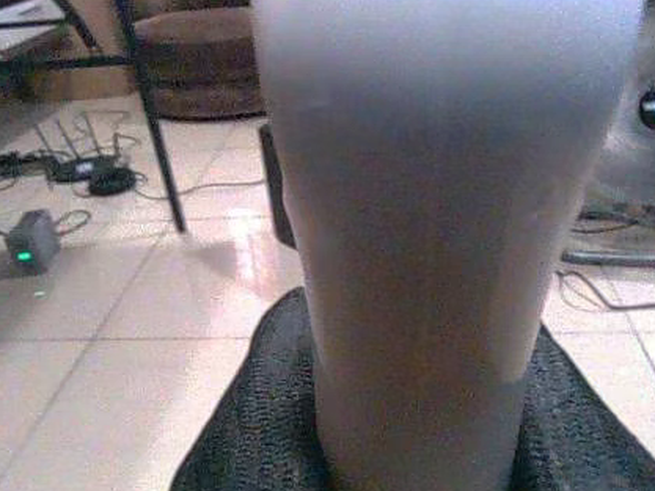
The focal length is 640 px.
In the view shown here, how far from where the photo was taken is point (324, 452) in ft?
0.198

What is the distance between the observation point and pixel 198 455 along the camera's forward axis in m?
0.061

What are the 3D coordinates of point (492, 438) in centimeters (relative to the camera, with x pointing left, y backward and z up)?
(-1.4, -5.4, -1.7)

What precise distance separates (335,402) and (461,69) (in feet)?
0.096

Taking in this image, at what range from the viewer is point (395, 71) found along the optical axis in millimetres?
49

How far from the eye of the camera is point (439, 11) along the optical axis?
48 millimetres

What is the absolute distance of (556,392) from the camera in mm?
64

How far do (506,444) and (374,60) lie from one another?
0.115ft

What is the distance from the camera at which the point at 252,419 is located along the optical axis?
61 mm

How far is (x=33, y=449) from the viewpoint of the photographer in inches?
39.17

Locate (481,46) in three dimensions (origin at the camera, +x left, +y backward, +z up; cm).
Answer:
(-1.1, -4.8, 1.5)

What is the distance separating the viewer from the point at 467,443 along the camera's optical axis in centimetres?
5.3

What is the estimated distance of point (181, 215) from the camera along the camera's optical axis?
1602 millimetres

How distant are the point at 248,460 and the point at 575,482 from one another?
0.096 ft

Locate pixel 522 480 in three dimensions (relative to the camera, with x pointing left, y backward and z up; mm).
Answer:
(-18, -58, -22)
